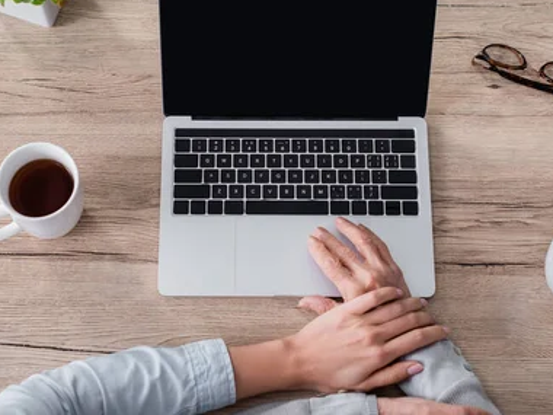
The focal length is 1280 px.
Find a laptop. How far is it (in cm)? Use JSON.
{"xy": [291, 115], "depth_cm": 142.1}
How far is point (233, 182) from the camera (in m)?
1.404
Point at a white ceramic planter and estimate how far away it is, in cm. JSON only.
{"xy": [32, 9], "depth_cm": 146.4}
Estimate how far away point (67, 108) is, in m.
1.450
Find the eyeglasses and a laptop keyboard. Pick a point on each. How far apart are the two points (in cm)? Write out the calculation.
Eyeglasses: pixel (544, 76), depth ~ 146.3 cm
Laptop keyboard: pixel (296, 172), depth ~ 140.5 cm
Difference in the image plane ~ 30.8 cm
Depth difference = 146.3 - 140.5 = 5.8 cm
Total distance = sqrt(difference in the image plane**2 + depth difference**2) = sqrt(30.8**2 + 5.8**2) = 31.3 cm
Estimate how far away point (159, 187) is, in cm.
141.8
